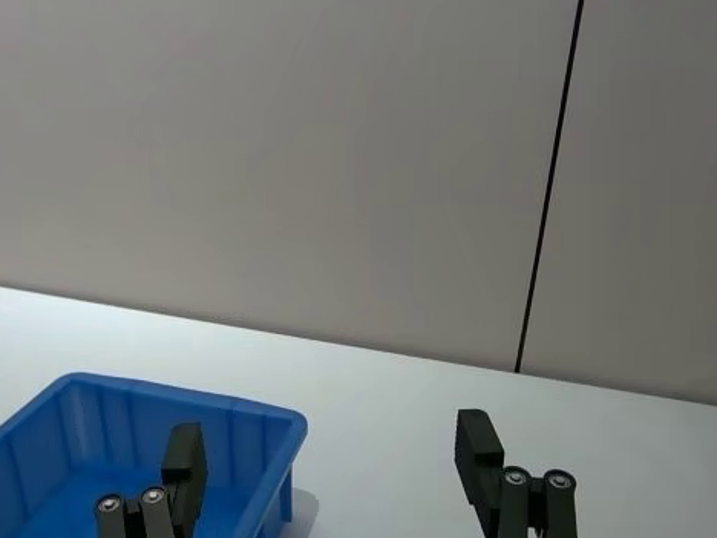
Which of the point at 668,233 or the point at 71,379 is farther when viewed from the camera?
the point at 668,233

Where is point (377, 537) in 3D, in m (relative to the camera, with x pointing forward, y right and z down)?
(0.388, 0.012, 0.174)

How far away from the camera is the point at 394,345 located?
607 mm

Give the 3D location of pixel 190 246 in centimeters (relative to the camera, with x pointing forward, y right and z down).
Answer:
(62.2, -17.6, -2.4)

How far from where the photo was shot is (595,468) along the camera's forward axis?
0.46m

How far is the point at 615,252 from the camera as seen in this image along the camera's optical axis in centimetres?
52.4

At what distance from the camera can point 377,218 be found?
0.56 meters

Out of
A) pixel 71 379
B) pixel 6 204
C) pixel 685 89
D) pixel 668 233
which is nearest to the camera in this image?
pixel 71 379

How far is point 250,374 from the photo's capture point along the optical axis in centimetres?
55.1

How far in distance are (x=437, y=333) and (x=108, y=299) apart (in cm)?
37.2

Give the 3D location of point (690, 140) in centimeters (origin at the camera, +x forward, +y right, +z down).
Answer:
(48.0, 25.3, -9.8)

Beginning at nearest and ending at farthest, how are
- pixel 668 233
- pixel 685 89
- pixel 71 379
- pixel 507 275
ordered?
1. pixel 71 379
2. pixel 685 89
3. pixel 668 233
4. pixel 507 275

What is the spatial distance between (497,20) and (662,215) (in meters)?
0.20

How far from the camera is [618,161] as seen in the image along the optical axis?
499 mm

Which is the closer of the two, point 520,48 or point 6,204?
point 520,48

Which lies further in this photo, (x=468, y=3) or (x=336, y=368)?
(x=336, y=368)

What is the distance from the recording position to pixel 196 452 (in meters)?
0.15

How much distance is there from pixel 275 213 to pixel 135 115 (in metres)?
0.17

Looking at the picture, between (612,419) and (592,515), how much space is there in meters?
0.12

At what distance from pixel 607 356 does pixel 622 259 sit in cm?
9.3

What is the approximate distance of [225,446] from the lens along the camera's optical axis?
1.294 feet

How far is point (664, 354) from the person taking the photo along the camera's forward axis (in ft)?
1.79

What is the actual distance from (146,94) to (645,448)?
537mm
